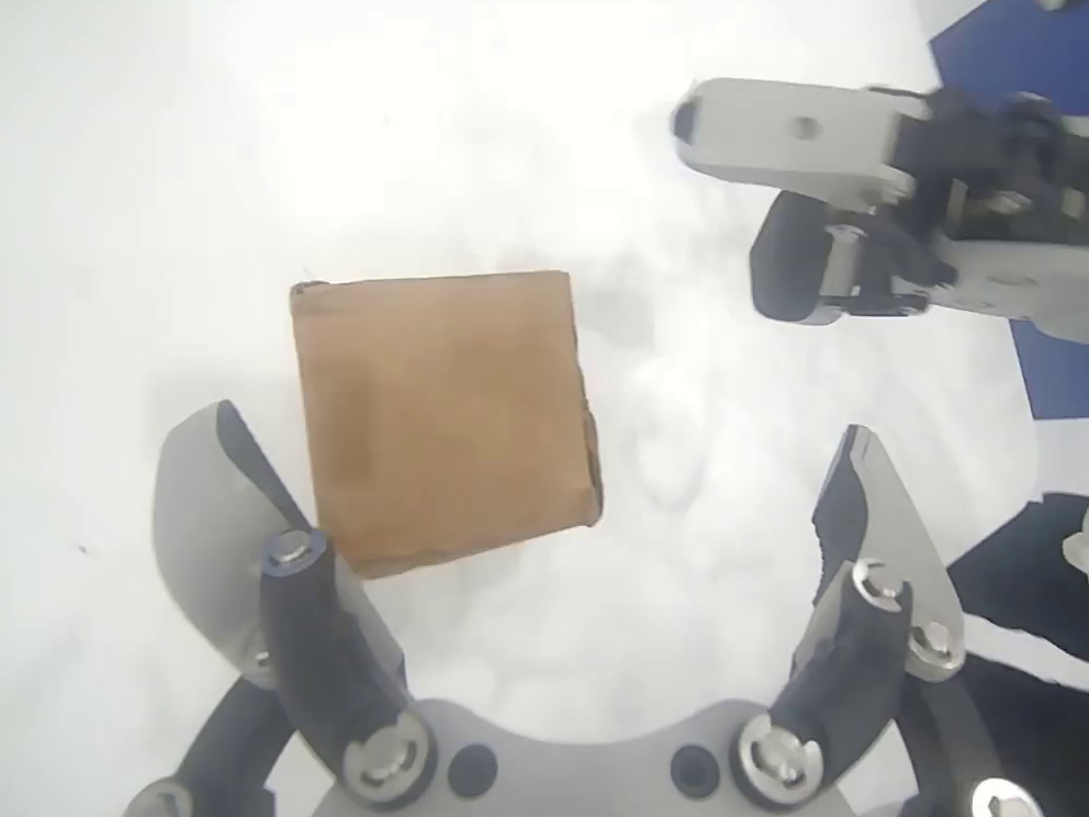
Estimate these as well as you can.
1. Looking at the picture, what's the actual width of the cardboard?
roughly 0.079 meters
